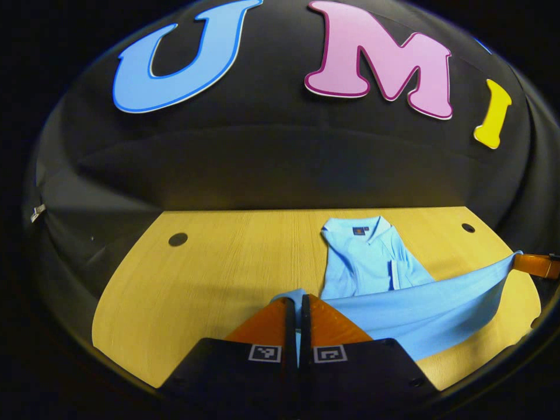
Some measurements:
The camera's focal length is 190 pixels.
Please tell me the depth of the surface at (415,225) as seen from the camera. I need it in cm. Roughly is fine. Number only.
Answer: 40
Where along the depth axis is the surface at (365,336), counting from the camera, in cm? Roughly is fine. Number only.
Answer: 7
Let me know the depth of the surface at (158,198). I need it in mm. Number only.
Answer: 463
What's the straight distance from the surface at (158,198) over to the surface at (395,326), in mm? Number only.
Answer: 636
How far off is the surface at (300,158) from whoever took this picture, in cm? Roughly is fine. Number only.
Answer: 36
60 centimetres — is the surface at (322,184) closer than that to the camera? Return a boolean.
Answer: True
